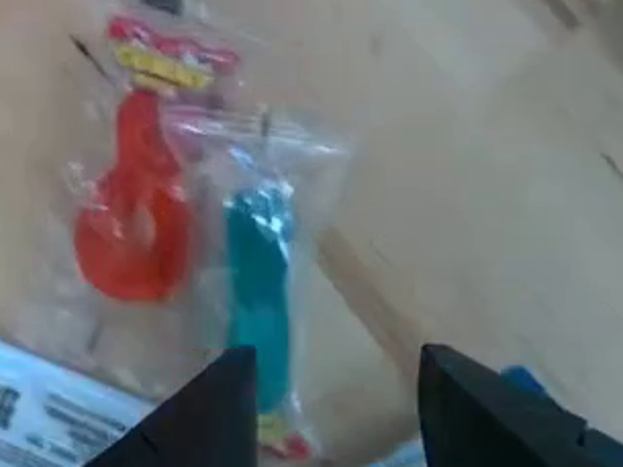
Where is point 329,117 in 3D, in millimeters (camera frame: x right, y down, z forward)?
(4, -24, 138)

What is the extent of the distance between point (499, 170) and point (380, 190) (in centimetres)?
2.4

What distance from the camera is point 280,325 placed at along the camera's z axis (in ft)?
0.424

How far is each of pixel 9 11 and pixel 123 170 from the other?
0.046 m

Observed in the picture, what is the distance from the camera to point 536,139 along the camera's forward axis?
0.441 ft

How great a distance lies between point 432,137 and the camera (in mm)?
136

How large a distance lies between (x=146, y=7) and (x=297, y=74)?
3.6 centimetres

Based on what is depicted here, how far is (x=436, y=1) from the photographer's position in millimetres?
136

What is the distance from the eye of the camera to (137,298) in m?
0.137

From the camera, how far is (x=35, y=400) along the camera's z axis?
0.435 ft

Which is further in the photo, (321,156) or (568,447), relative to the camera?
(321,156)

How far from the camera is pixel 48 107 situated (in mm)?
142

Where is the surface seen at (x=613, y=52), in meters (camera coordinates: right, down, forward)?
(0.059, -0.036, 0.133)

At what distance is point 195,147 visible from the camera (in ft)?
0.435

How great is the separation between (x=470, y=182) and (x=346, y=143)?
0.086 ft

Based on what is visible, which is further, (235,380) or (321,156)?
(321,156)

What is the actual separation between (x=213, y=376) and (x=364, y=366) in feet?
0.175

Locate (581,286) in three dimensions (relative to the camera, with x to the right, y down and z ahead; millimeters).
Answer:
(54, 11, 134)

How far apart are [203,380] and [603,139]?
0.306ft

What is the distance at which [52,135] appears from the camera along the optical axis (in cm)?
14.2
